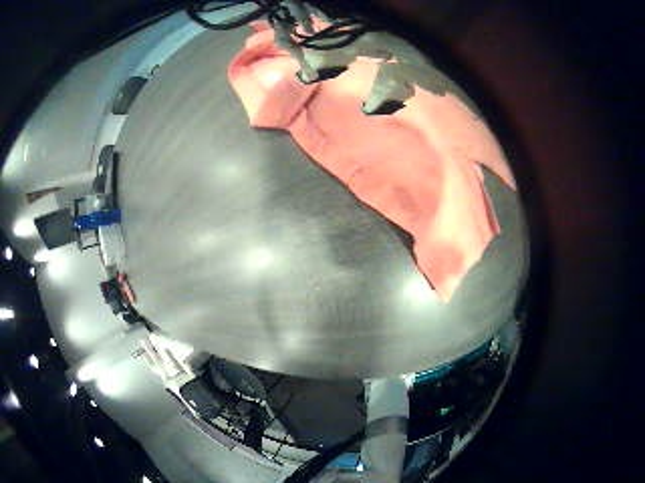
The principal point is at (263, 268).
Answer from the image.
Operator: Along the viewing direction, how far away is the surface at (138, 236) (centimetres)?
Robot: 44.2cm
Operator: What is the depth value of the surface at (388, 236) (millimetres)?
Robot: 129mm
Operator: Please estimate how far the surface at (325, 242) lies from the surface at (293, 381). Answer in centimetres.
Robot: 180.1cm
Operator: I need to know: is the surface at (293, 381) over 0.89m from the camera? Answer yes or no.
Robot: yes
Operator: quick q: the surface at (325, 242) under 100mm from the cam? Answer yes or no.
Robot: no
